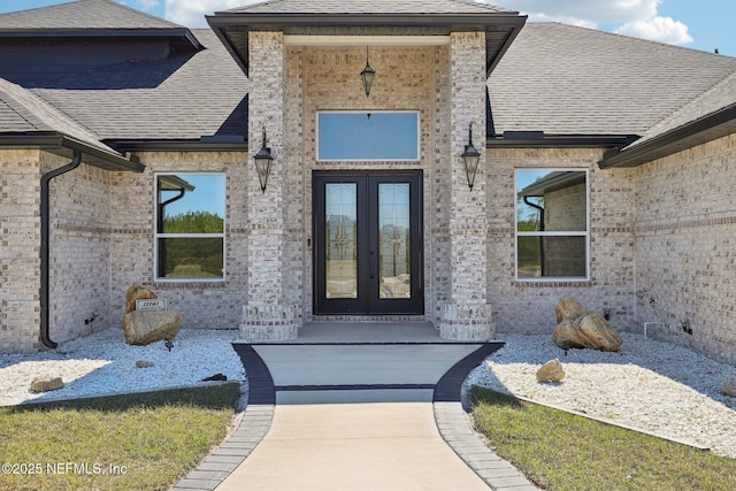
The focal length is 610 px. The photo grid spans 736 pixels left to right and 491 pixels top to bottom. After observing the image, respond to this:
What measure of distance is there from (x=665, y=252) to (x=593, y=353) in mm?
2384

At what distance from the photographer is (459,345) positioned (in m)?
9.25

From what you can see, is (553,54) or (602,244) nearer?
(602,244)

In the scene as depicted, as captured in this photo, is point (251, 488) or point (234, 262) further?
point (234, 262)

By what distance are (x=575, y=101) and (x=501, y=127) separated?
201 centimetres

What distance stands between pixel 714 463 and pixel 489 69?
28.3ft

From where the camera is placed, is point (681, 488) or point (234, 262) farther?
point (234, 262)

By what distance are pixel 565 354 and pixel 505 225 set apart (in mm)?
3004

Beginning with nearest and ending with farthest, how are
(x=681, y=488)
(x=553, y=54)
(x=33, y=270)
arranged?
(x=681, y=488) → (x=33, y=270) → (x=553, y=54)

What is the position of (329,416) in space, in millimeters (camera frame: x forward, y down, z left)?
(5746, 1618, 364)

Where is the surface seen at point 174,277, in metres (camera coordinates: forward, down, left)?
(11.48, 0.61, 3.65)

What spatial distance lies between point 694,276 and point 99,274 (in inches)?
389

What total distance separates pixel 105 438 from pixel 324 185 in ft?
23.8

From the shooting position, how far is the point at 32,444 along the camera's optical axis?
192 inches

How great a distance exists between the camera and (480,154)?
9.69 m

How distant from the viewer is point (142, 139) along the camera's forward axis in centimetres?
1104

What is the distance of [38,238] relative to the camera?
905 cm

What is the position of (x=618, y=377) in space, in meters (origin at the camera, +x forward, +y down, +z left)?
(7.42, 1.61, -3.05)

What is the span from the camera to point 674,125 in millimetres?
9406

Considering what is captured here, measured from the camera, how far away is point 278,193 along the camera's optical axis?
9836mm

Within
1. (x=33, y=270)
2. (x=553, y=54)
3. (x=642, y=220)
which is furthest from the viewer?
(x=553, y=54)

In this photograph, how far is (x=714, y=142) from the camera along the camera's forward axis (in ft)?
28.3

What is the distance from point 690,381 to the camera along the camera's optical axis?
730 cm
